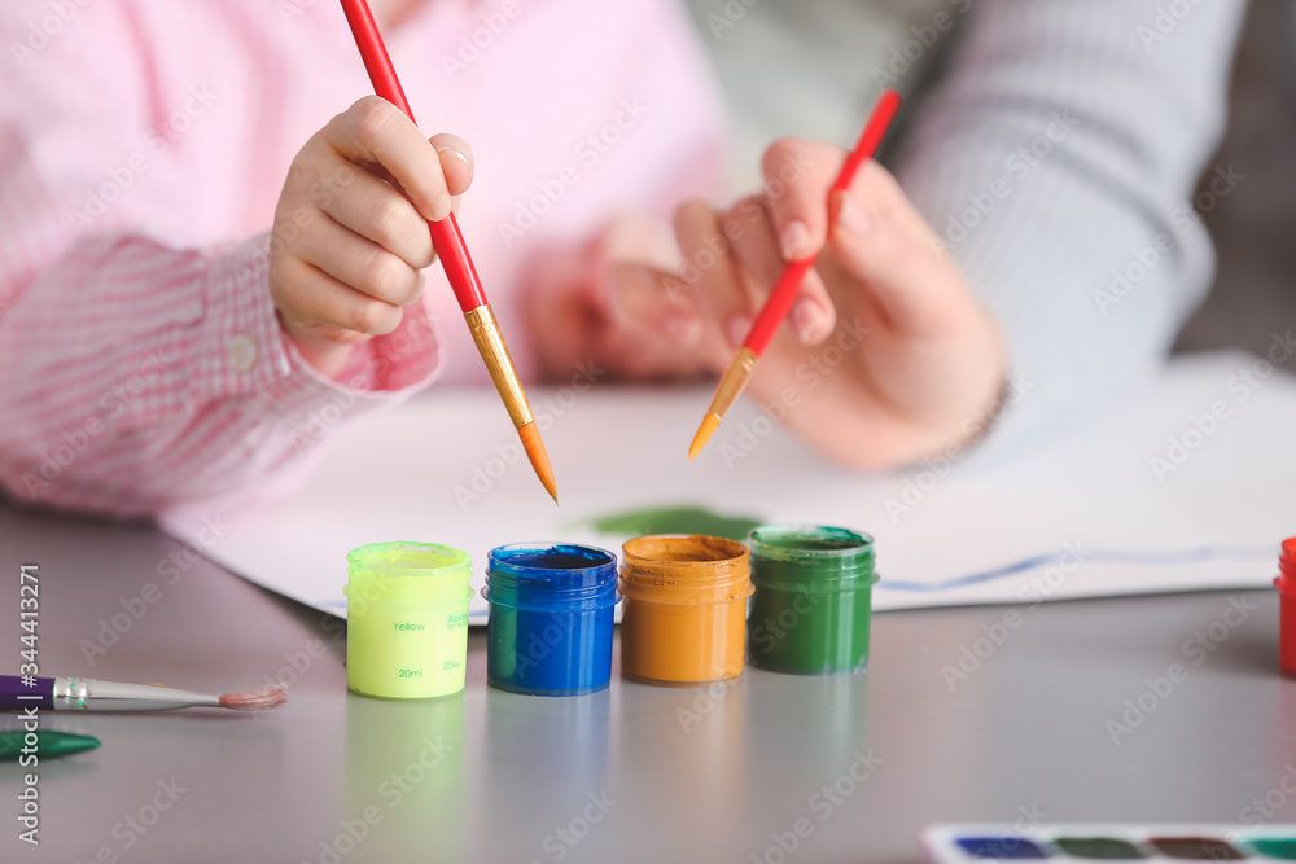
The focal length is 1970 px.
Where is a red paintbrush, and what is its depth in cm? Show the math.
Location: (787, 286)
Edge pixels: (691, 457), (893, 92)
Apparent size = sqrt((893 - 691)**2 + (457 - 92)**2) = 417 px
Actual size ~ 12.3 cm
Depth = focal length * actual size / apparent size = 1970 * 12.3 / 417 = 58.1 cm
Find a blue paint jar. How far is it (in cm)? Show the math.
Location: (550, 618)
Edge pixels: (546, 694), (554, 545)
Apparent size = sqrt((554 - 546)**2 + (694 - 545)**2) = 149 px
Actual size ~ 3.8 cm
Depth = focal length * actual size / apparent size = 1970 * 3.8 / 149 = 50.2 cm
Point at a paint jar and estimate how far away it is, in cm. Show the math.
Location: (683, 609)
Edge pixels: (677, 685), (690, 534)
Apparent size = sqrt((690 - 677)**2 + (685 - 534)**2) = 152 px
Actual size ~ 4.0 cm
Depth = focal length * actual size / apparent size = 1970 * 4.0 / 152 = 51.8 cm
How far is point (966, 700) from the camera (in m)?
0.512
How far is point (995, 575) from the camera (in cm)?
60.2
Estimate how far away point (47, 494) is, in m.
0.666
